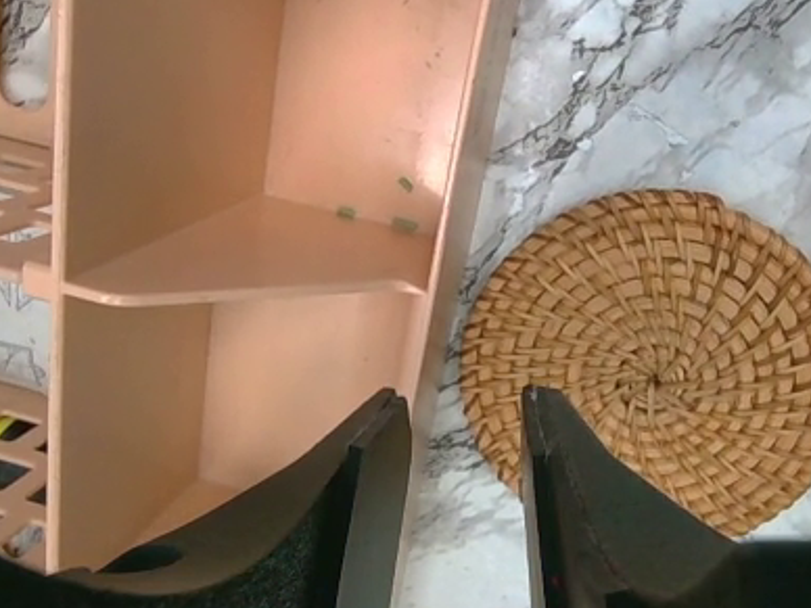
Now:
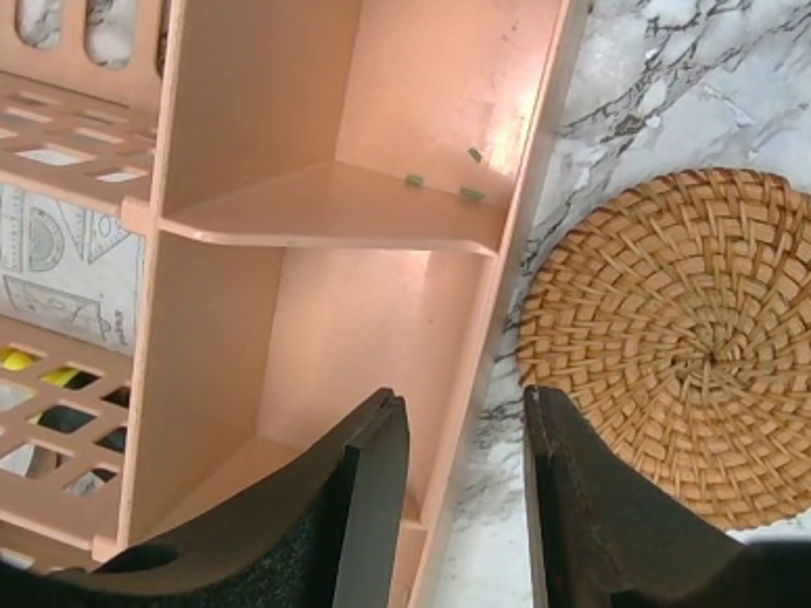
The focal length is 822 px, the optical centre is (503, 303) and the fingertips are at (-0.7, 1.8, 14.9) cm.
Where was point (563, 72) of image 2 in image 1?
[487, 98]
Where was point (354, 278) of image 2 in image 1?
[286, 320]
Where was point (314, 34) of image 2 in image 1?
[229, 71]
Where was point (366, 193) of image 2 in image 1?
[290, 236]
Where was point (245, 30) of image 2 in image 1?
[146, 77]
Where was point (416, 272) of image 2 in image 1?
[348, 312]
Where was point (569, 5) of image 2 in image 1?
[482, 37]
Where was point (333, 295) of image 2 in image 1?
[266, 337]
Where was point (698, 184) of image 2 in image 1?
[632, 207]
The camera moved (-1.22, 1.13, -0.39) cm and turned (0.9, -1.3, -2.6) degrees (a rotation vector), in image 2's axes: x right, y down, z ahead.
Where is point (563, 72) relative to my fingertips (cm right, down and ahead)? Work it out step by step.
In image 1: (487, 98)
Lens distortion: small
Without the rotation = (487, 98) rotated by (-0.9, 1.3, 2.6) degrees = (515, 112)
Parallax in x = 515 - 563 = -48 px
Pixels from centre = 515 - 503 = 12 px
Depth = (focal length * move right - pixels from centre * move ahead) / parallax = (822 * (-1.22) - 12 * (-0.39)) / (-48) = (-1002.84 - (-4.68)) / (-48) = -998.16 / (-48) = 20.8 cm
Right of the camera = (x - centre x) * depth / focal length = (563 - 503) * 20.8 / 822 = 1.5 cm
Down from the camera = (y - centre y) * depth / focal length = (72 - 303) * 20.8 / 822 = -5.8 cm
Offset = (right, down, depth) - fingertips = (1.5, -5.8, 20.8) - (-0.7, 1.8, 14.9) = (2.2, -7.6, 5.9) cm
Between the fingers? no
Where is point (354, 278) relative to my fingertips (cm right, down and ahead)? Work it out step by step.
In image 1: (286, 320)
Lens distortion: small
Without the rotation = (286, 320) rotated by (-0.9, 1.3, 2.6) degrees = (305, 323)
Parallax in x = 305 - 354 = -49 px
Pixels from centre = 305 - 503 = -198 px
Depth = (focal length * move right - pixels from centre * move ahead) / parallax = (822 * (-1.22) - (-198) * (-0.39)) / (-49) = (-1002.84 - 77.22) / (-49) = -1080.06 / (-49) = 22.0 cm
Right of the camera = (x - centre x) * depth / focal length = (354 - 503) * 22.0 / 822 = -4.0 cm
Down from the camera = (y - centre y) * depth / focal length = (278 - 303) * 22.0 / 822 = -0.7 cm
Offset = (right, down, depth) - fingertips = (-4.0, -0.7, 22.0) - (-0.7, 1.8, 14.9) = (-3.3, -2.5, 7.1) cm
Between the fingers? no
